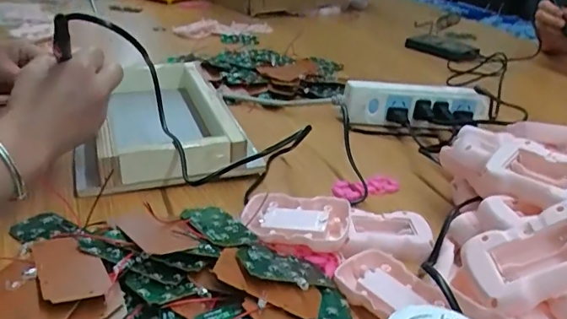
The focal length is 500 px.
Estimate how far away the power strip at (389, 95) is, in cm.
66.2
